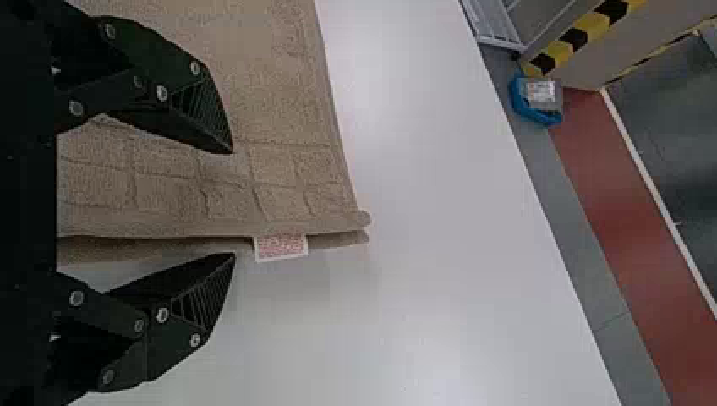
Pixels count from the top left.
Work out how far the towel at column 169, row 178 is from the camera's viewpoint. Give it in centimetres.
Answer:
~19 centimetres
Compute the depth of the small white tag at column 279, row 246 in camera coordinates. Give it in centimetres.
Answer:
~20 centimetres
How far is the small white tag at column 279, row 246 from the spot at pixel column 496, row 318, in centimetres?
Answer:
~17 centimetres
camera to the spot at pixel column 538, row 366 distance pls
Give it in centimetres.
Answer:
~27 centimetres
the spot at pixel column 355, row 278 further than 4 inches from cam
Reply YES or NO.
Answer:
YES
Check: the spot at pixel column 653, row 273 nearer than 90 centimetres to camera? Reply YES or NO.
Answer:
NO
